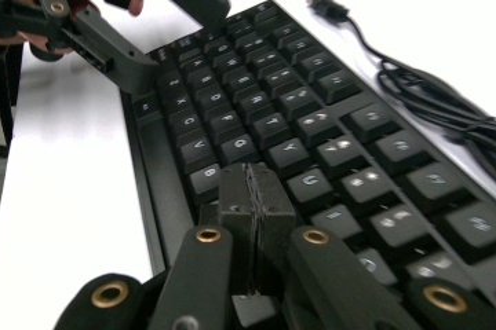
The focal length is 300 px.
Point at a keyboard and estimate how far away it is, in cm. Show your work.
Position in the image: (258, 99)
Opposite edges: (128, 125), (461, 170)
Size in pixels = √((461 - 128)² + (170 - 125)²) = 336 px
Physical size ≈ 16.2 cm
Distance = focal length × physical size / size in pixels = 300 × 16.2 / 336 = 14.5 cm
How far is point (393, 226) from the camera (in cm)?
10.6
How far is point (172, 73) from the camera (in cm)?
19.4
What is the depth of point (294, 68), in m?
0.17
